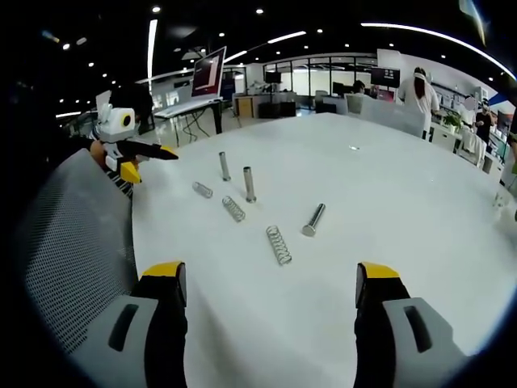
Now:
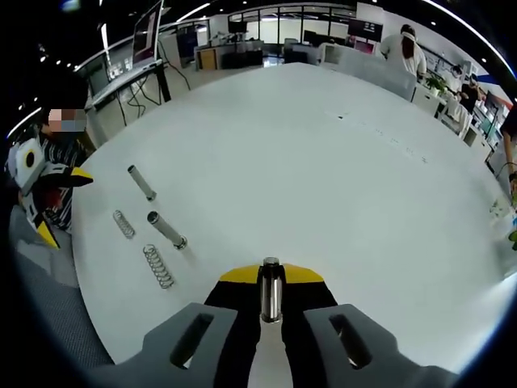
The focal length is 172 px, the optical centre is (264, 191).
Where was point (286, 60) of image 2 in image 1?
[317, 111]
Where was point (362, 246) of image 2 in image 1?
[373, 206]
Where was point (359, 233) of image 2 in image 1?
[370, 200]
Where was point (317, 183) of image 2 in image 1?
[341, 178]
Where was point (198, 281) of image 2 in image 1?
[265, 216]
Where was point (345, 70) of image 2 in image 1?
[368, 118]
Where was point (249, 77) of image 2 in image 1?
[289, 122]
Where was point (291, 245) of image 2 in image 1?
[327, 202]
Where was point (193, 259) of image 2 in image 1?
[262, 206]
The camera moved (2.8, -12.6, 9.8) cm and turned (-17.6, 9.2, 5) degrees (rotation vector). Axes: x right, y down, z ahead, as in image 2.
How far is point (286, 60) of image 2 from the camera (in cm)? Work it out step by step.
Match in image 1: (317, 111)
Lens distortion: too large to triangulate
Depth ≈ 340.5 cm
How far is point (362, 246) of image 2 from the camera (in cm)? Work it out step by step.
Match in image 1: (373, 206)
Lens distortion: too large to triangulate
Depth ≈ 15.9 cm
